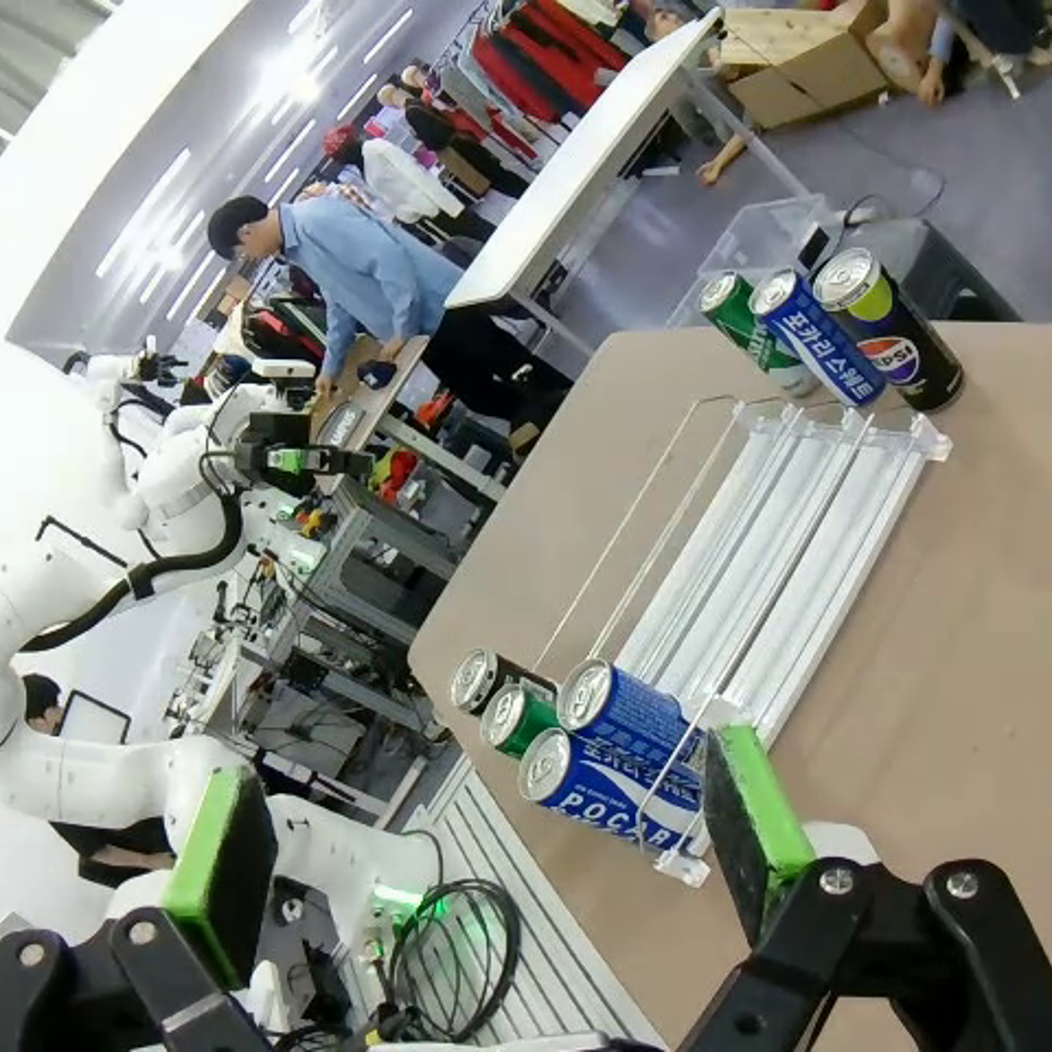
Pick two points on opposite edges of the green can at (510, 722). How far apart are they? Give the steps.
Real size ≈ 5.6 cm
Edge pixels: (485, 742), (544, 697)
Size in the image = √((544 − 485)² + (742 − 697)²) = 74 px
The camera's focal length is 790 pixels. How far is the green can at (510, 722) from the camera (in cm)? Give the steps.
Distance = focal length × real size ÷ size in the image = 790 × 5.6 ÷ 74 = 59.8 cm
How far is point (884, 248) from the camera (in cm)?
143.7
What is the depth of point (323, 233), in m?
2.241
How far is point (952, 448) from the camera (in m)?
0.547
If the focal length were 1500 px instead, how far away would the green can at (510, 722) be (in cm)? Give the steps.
Distance = focal length × real size ÷ size in the image = 1500 × 5.6 ÷ 74 = 113.5 cm
